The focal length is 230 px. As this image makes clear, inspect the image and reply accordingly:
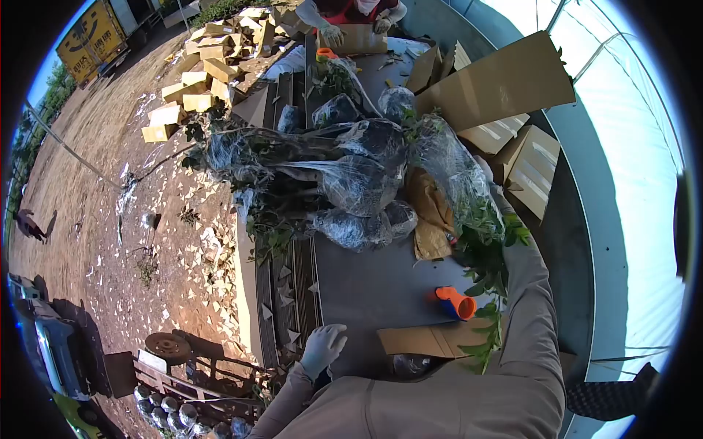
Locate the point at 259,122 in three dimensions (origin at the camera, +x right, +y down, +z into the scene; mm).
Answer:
(-543, -628, 1198)

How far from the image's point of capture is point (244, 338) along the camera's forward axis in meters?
1.289

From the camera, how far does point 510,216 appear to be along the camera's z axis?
1.199 feet

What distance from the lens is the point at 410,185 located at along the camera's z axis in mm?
770

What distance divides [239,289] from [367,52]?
1708 mm

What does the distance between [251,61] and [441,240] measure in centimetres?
282.6

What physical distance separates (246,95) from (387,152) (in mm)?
2008

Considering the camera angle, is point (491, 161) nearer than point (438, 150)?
No

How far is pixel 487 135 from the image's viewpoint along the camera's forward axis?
69.9cm

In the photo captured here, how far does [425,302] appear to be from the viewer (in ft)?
2.228

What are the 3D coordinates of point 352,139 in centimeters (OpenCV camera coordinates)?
(1.0, -20.6, 51.4)

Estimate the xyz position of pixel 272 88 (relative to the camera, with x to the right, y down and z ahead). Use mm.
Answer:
(-508, -911, 1238)

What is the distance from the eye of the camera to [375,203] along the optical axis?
48.2 centimetres

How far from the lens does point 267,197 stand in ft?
2.095

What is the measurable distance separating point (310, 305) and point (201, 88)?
239.0cm

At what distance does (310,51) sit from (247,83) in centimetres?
137.3

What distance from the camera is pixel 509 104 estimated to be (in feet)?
1.420

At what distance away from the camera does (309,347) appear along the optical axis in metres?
0.496

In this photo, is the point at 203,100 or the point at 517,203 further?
the point at 203,100

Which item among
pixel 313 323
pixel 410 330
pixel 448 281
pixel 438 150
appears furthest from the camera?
pixel 313 323

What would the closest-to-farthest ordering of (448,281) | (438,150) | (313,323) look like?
(438,150) → (448,281) → (313,323)

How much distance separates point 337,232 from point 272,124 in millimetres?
952

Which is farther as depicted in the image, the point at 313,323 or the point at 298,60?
the point at 298,60
